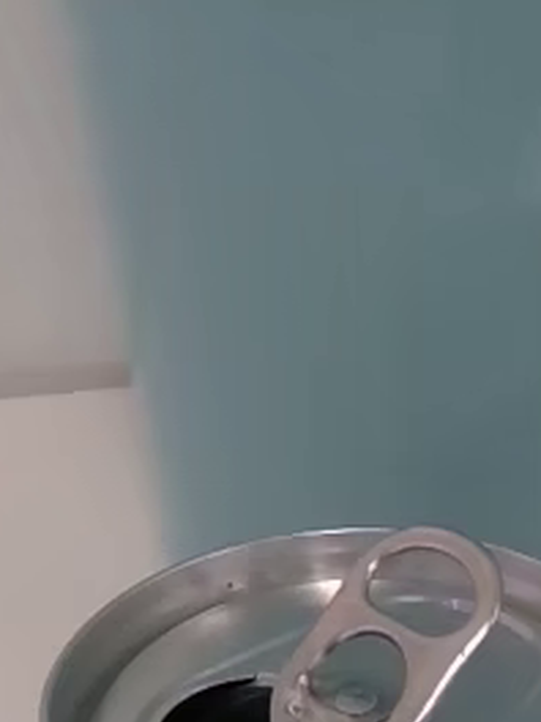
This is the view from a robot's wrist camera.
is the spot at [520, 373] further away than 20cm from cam no
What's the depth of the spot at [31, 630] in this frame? around 24.0cm
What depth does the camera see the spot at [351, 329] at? around 15.1cm
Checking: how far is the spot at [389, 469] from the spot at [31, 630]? around 11.7cm
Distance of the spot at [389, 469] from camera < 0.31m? yes
